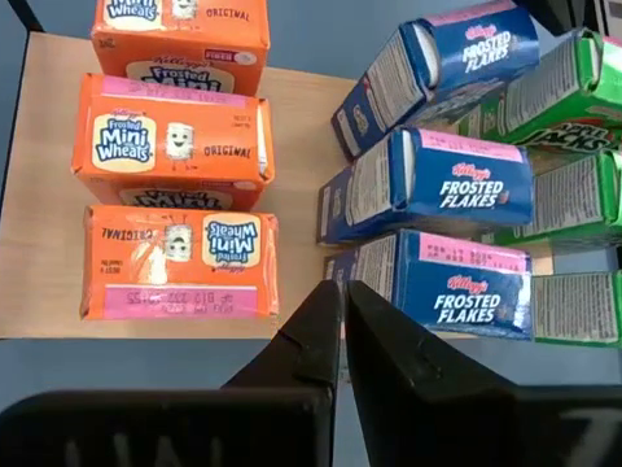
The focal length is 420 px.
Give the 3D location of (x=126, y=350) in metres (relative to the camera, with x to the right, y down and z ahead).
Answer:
(-0.127, 0.081, 0.291)

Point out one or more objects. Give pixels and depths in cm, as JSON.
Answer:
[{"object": "orange boxes", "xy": [176, 136], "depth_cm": 15.9}]

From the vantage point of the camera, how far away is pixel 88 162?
0.509ft

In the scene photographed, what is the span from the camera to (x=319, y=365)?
2.55 inches

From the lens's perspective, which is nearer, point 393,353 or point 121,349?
point 393,353

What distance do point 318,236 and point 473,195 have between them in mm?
127

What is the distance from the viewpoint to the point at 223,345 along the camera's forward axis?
30.7 cm

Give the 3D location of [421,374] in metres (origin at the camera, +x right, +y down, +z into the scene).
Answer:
(0.016, 0.021, 0.062)

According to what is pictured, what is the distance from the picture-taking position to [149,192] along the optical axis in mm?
181

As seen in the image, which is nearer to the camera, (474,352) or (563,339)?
(563,339)

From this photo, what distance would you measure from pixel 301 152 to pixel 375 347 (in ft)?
0.81

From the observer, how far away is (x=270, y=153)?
0.572 ft

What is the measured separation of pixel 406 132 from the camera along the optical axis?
18.9 cm

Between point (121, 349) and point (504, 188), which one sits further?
point (121, 349)

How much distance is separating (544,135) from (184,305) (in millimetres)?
250

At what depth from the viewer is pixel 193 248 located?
159mm

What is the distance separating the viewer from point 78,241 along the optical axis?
0.858ft

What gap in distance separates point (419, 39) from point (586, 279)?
154 millimetres
